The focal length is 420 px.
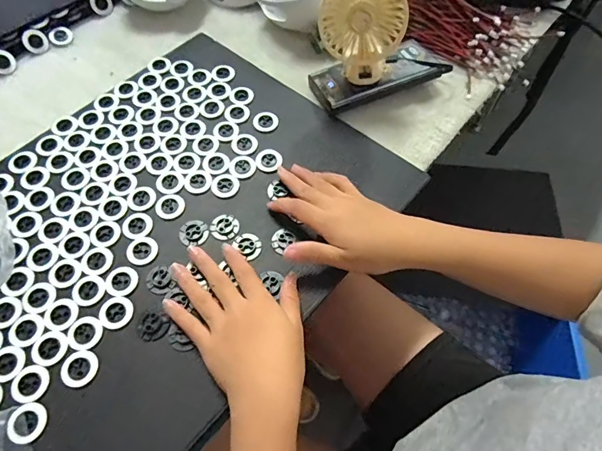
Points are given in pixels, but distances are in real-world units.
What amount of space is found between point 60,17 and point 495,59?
0.568 metres

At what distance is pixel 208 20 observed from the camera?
568mm

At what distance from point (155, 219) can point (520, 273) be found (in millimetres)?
344

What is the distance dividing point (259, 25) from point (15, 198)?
0.360 meters

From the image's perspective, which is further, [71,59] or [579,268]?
[71,59]

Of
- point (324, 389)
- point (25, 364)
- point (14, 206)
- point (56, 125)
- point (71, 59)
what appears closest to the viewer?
point (25, 364)

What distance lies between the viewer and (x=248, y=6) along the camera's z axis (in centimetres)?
57.3

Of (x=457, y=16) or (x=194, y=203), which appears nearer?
(x=194, y=203)

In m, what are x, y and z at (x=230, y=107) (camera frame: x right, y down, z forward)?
(-0.081, -0.137, 0.483)

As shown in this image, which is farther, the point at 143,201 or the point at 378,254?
the point at 143,201

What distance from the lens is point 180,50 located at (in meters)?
0.534

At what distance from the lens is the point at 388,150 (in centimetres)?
46.3

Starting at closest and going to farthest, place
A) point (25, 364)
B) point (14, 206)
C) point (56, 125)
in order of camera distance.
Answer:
1. point (25, 364)
2. point (14, 206)
3. point (56, 125)

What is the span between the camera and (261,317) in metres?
0.328

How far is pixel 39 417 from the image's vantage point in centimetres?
32.2

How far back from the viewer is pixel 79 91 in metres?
0.497

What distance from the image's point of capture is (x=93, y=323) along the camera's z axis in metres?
0.357

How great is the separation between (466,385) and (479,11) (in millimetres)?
482

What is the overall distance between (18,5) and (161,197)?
0.375 meters

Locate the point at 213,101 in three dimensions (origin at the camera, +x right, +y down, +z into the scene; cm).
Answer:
(-10.3, -14.6, 48.8)

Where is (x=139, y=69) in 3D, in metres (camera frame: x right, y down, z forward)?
(-0.201, -0.194, 0.518)

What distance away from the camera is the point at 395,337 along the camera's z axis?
1.893 ft

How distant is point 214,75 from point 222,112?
0.204 feet
